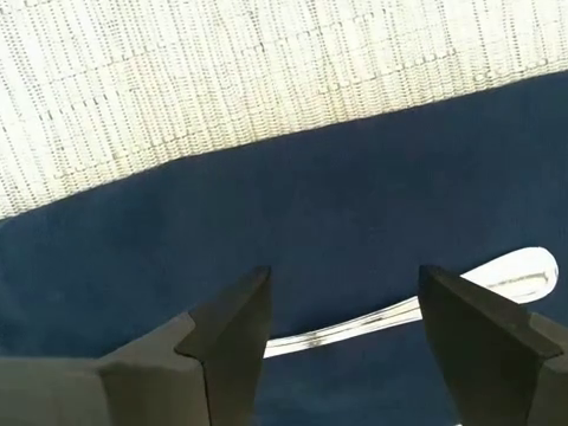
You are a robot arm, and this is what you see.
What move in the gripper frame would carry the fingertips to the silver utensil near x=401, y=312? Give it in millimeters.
right 23 mm, then down 29 mm, then forward 29 mm

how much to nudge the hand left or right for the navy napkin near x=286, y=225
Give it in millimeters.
left 20 mm

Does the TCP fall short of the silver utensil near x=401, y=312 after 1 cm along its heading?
yes

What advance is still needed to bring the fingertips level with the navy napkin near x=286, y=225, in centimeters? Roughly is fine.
about 3 cm

